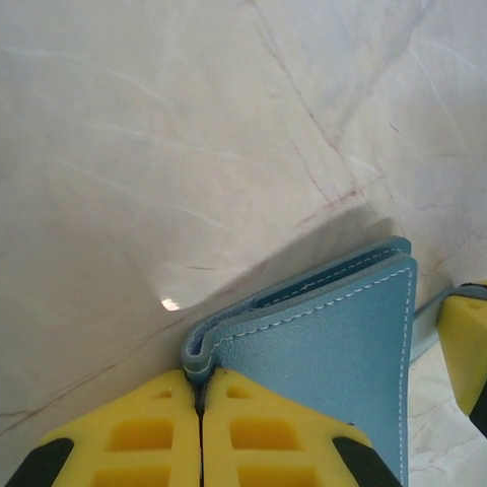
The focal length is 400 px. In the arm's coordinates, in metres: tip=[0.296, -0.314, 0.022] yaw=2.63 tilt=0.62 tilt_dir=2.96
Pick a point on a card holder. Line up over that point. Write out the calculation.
Card holder: pixel (326, 355)
Going straight down, the gripper lands at: (189, 384)
Error right in the image ≈ 0.039 m
Error up in the image ≈ -0.001 m
Image right, in the arm's axes = (cos(yaw), sin(yaw)) = (cos(2.63), sin(2.63)) = (-0.872, 0.490)
Image up, in the arm's axes = (-sin(yaw), cos(yaw)) = (-0.490, -0.872)
Move = error right × image right + error up × image up = 0.039 × (-0.872, 0.490) + (-0.001) × (-0.490, -0.872) = (-0.034, 0.020) m
Goal = tip + move = (0.296, -0.314) + (-0.034, 0.020) = (0.262, -0.294) m
Distance to move = √((-0.034)² + 0.020²) = 0.039 m
Lined up before moving (within 0.02 m)? 0.039 ≥ 0.02, so no
